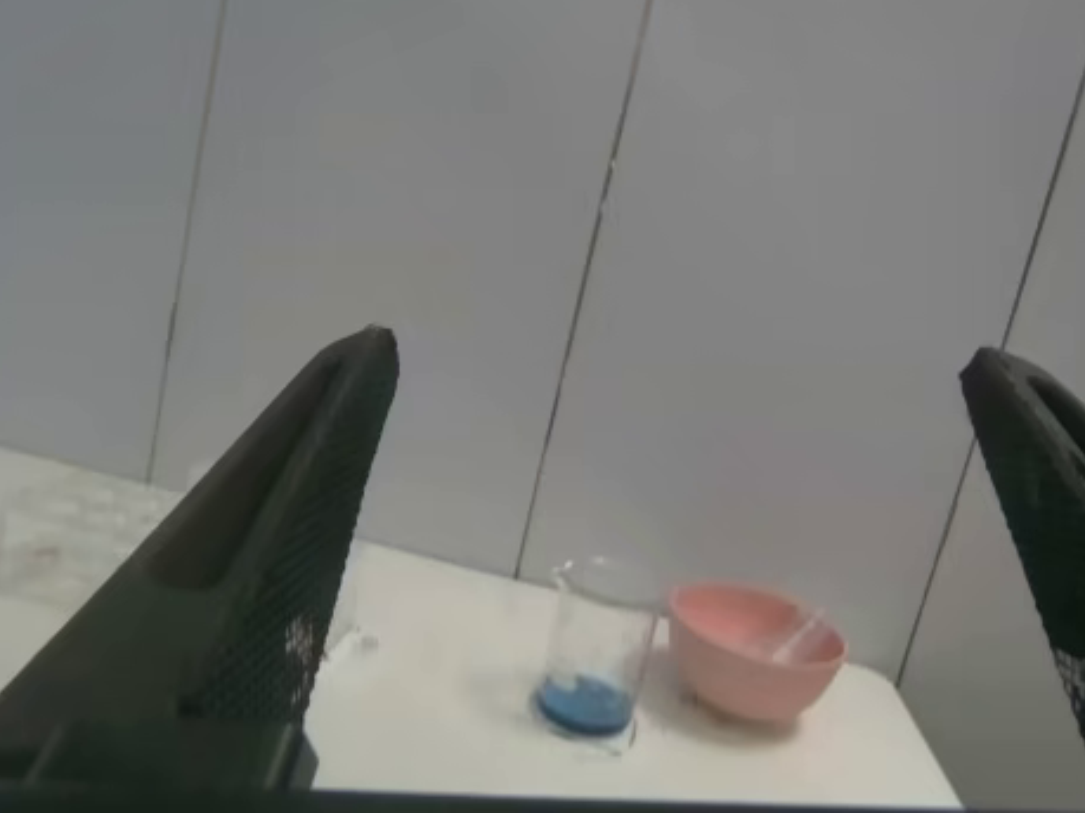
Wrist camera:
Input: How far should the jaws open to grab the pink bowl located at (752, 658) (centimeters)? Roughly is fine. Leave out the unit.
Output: 12
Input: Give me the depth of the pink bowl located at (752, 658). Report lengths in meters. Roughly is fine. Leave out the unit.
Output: 0.56
